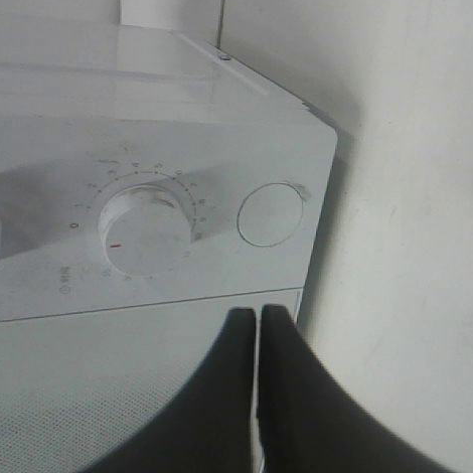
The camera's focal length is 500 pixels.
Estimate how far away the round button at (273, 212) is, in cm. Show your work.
Real span ≈ 3.5 cm
Endpoints: (242, 235), (299, 194)
Span in the image = √((299 - 242)² + (235 - 194)²) = 70 px
Depth = focal length · real span / span in the image = 500 · 3.5 / 70 = 25.0 cm
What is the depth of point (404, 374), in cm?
22.7
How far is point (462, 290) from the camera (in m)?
0.19
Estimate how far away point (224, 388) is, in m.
0.08
